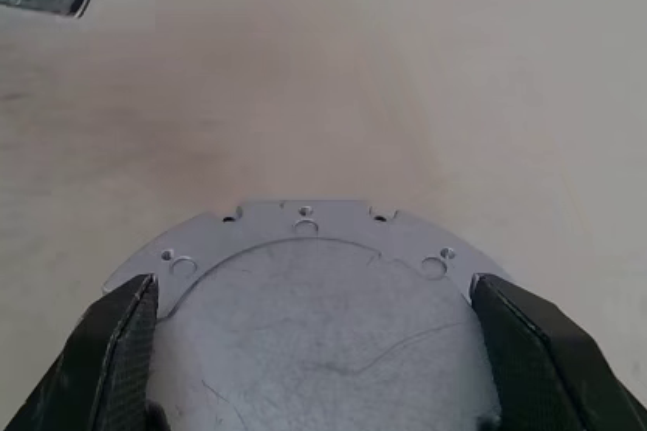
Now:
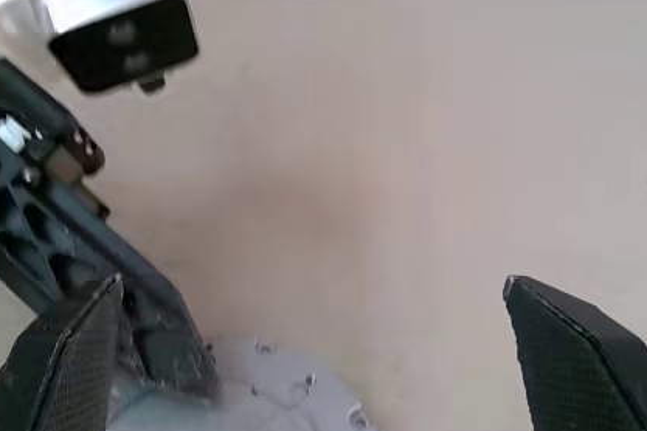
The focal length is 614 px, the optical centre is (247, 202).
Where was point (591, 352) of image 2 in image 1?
on the gripper
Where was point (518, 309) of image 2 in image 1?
on the gripper
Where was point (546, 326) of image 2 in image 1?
on the gripper
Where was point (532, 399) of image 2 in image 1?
on the gripper
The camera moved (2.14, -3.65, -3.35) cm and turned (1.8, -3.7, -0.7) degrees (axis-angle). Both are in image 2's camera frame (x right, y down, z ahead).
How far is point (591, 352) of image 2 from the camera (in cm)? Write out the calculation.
Match in image 1: it moves with the camera, so can't triangulate
Estimated depth ≈ 7.7 cm
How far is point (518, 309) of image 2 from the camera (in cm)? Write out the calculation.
Match in image 1: it moves with the camera, so can't triangulate
Estimated depth ≈ 9.8 cm
